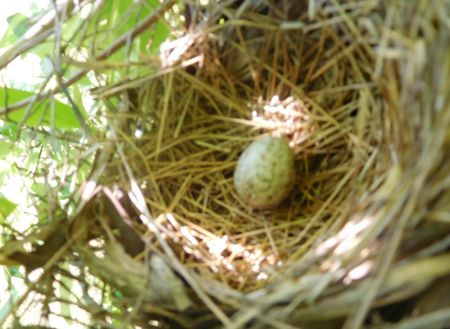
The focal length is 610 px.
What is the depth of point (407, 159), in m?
0.144
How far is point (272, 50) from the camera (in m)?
0.207
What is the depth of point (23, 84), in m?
0.236
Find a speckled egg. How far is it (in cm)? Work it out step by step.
Location: (265, 172)
Opposite edges: (253, 207), (276, 137)
Size in pixels = sqrt((276 - 253)^2 + (207 - 137)^2) = 74 px
True size: about 2.4 cm
Distance from the camera = focal length * true size / size in pixels = 610 * 2.4 / 74 = 19.8 cm
